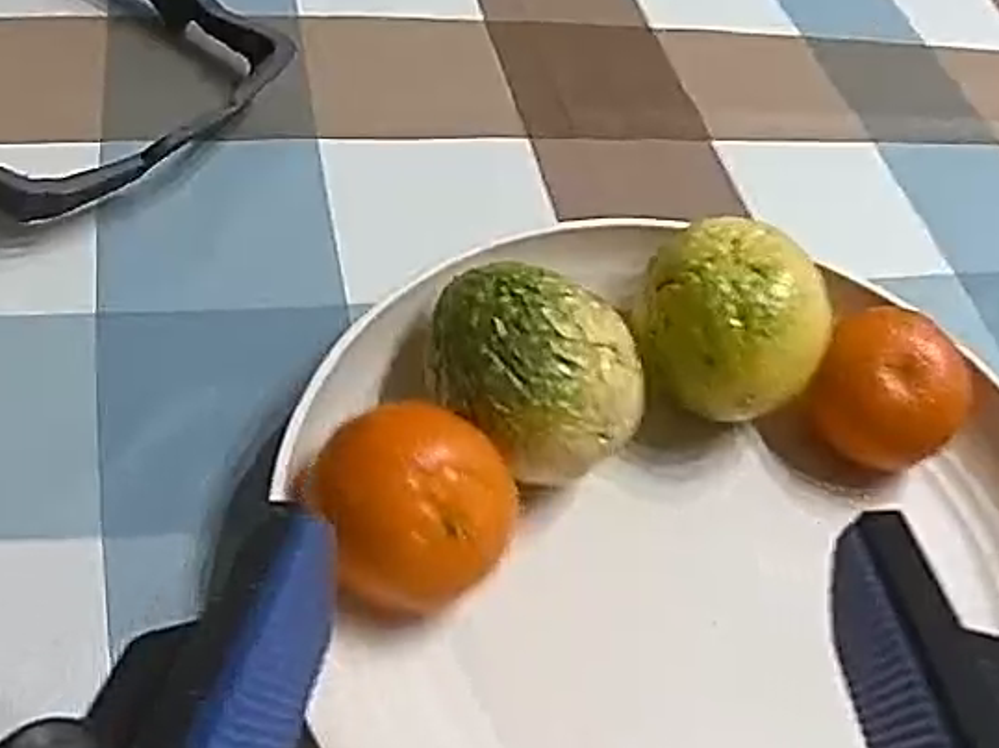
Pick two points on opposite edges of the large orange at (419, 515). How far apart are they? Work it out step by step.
Real size ≈ 4.0 cm
Endpoints: (374, 410), (455, 596)
Size in the image = √((455 - 374)² + (596 - 410)²) = 203 px
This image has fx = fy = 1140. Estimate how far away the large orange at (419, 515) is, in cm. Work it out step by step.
Depth = focal length × real size / size in the image = 1140 × 4.0 / 203 = 22.5 cm
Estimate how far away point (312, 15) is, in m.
0.37
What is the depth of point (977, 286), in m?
0.36
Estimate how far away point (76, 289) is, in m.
0.27
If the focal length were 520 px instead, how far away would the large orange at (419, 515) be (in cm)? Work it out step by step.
Depth = focal length × real size / size in the image = 520 × 4.0 / 203 = 10.2 cm
